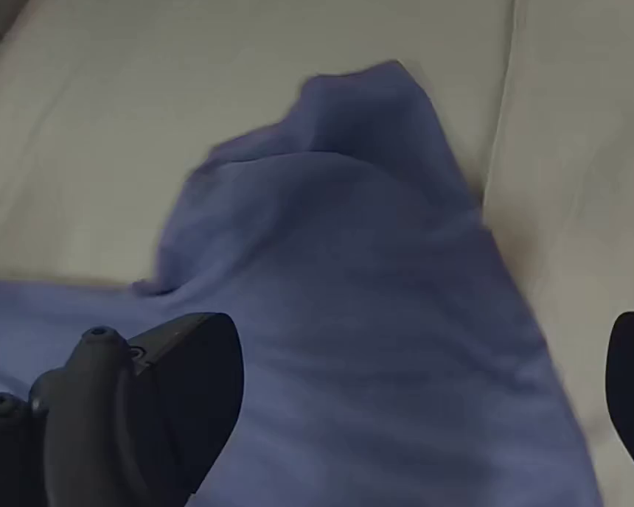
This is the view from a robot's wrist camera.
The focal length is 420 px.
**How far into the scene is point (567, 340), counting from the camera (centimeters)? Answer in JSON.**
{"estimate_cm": 16.1}

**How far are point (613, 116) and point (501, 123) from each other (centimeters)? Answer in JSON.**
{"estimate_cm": 6.4}

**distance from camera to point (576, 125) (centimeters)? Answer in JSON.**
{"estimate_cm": 18.3}

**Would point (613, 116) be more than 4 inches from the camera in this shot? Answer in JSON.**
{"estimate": true}

